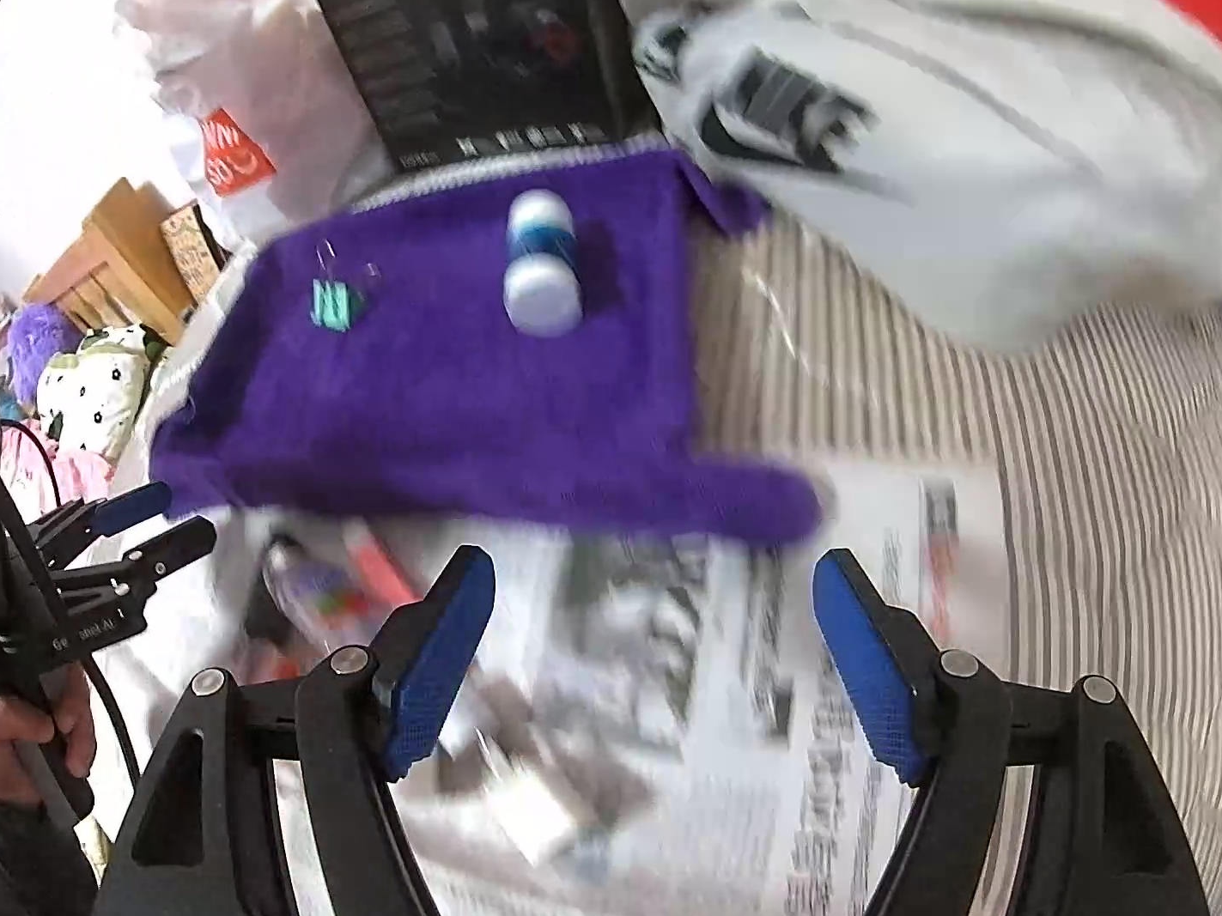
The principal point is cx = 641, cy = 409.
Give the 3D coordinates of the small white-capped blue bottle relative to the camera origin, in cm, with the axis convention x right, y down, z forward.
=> (-5.3, -7.4, 24.0)
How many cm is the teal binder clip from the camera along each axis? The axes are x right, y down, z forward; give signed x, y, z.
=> (-20.9, -7.4, 29.2)
